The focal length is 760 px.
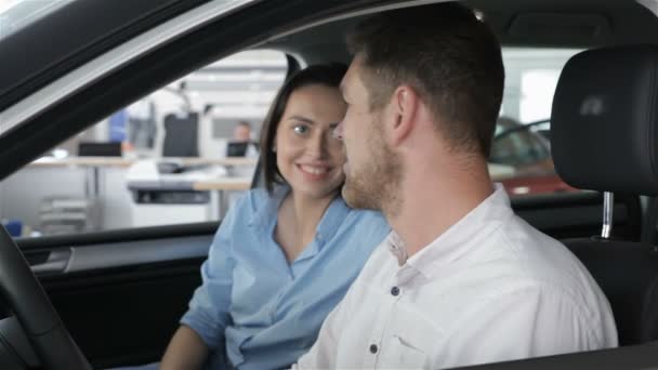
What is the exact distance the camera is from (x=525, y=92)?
8.46 metres

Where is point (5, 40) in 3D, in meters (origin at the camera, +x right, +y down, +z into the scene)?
(-0.37, -0.17, 0.87)

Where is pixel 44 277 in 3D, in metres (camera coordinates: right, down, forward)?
(-0.84, 0.27, 2.26)

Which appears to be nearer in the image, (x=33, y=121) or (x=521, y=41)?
(x=33, y=121)

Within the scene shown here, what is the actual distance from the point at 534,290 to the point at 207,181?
5403mm

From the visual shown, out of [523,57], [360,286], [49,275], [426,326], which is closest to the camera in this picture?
[426,326]

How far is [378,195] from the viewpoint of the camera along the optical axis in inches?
54.9

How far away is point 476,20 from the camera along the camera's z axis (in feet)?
4.55

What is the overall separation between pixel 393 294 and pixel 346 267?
1.82 ft

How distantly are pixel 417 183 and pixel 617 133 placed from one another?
439mm

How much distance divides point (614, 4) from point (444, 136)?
3.54 ft

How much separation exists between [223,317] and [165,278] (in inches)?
17.4

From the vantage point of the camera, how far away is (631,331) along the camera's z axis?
1458mm

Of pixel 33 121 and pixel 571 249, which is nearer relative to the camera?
pixel 33 121

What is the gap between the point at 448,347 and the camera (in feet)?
3.82

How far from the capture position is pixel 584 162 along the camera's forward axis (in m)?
1.55

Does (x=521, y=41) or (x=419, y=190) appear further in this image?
(x=521, y=41)

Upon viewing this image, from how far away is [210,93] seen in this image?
33.9 ft

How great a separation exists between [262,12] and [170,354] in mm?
1271

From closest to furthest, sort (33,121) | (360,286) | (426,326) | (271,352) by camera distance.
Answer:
(33,121)
(426,326)
(360,286)
(271,352)

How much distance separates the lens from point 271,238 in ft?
6.57

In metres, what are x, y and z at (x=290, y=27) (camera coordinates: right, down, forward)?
(-0.05, -0.21, 1.01)

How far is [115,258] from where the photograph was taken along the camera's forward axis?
7.94 feet
